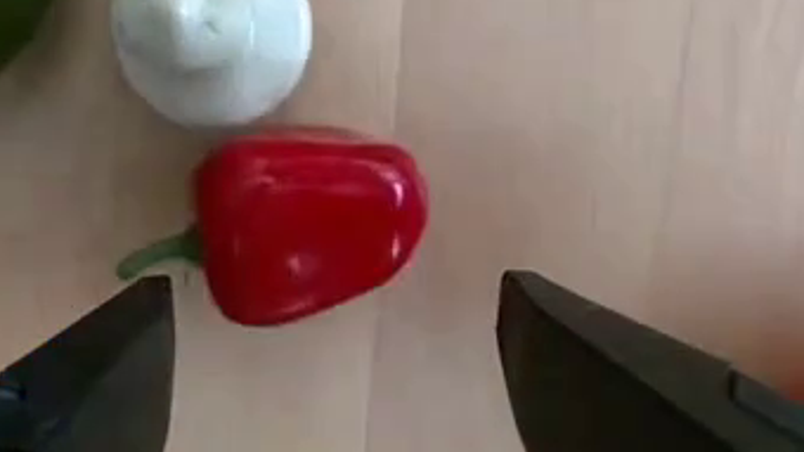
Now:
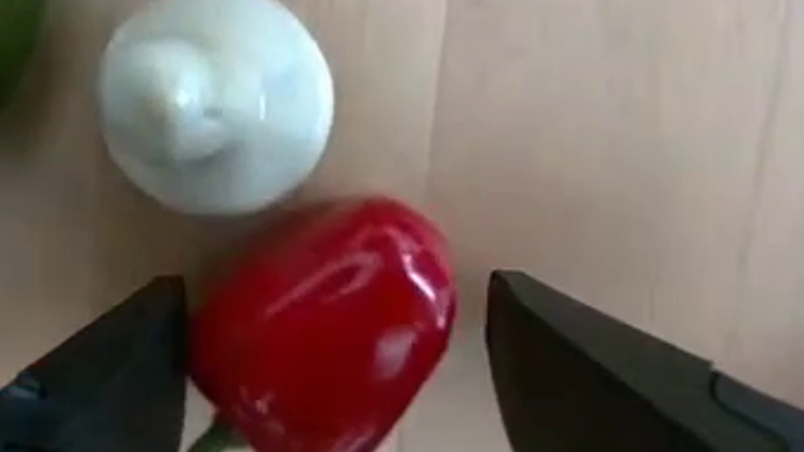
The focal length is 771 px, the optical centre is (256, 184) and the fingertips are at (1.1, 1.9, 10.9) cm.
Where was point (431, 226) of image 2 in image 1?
[402, 149]
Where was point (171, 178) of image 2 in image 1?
[175, 91]
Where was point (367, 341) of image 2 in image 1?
[344, 241]
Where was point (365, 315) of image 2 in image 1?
[344, 221]
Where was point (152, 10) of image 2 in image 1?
out of view
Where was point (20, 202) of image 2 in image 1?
[44, 129]
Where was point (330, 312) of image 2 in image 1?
[312, 212]
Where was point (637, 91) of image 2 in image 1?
[572, 26]
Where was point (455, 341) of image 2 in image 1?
[423, 246]
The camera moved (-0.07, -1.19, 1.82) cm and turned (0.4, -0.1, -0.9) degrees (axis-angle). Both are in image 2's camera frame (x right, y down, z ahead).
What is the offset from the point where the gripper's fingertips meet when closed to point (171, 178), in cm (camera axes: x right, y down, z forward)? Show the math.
In image 1: (175, 91)
Lens distortion: small
Corrected for the turn = (175, 91) rotated by (-0.4, 0.1, 0.9) degrees = (178, 95)
Disparity in y = 95 - 178 = -83 px
Pixels from centre = 95 - 184 = -89 px
Depth = (focal length · move down - pixels from centre · move ahead) / disparity = (771 · (-1.19) - (-89) · 1.82) / (-83) = (-917.49 - (-161.98)) / (-83) = -755.51 / (-83) = 9.1 cm
Right of the camera = (x - centre x) · depth / focal length = (171 - 256) · 9.1 / 771 = -1.0 cm
Down from the camera = (y - centre y) · depth / focal length = (178 - 184) · 9.1 / 771 = -0.1 cm
Offset = (right, down, depth) - fingertips = (-1.0, -0.1, 9.1) - (1.1, 1.9, 10.9) = (-2.1, -2.0, -1.8) cm
Between the fingers? no
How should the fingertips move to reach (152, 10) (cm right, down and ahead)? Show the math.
In image 1: out of view, so can't triangulate
Estimated depth ≈ 9.4 cm
Right of the camera = (x - centre x) · depth / focal length = (152 - 256) · 9.4 / 771 = -1.3 cm
Down from the camera = (y - centre y) · depth / focal length = (10 - 184) · 9.4 / 771 = -2.1 cm
Offset = (right, down, depth) - fingertips = (-1.3, -2.1, 9.4) - (1.1, 1.9, 10.9) = (-2.4, -4.0, -1.5) cm
Between the fingers? no
